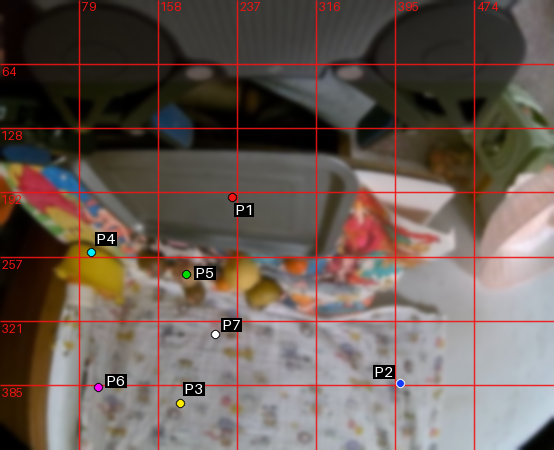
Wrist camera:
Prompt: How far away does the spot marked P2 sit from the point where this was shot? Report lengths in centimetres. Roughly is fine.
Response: 49

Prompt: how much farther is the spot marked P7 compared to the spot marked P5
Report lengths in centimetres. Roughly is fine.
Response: 11

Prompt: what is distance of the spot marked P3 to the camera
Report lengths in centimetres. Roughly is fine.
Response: 45

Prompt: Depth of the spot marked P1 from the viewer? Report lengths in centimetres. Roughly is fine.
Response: 26

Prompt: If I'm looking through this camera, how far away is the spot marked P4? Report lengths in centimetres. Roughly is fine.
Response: 49

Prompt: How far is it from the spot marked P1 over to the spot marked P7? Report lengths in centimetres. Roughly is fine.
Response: 44

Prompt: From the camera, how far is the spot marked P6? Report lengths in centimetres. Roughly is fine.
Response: 44

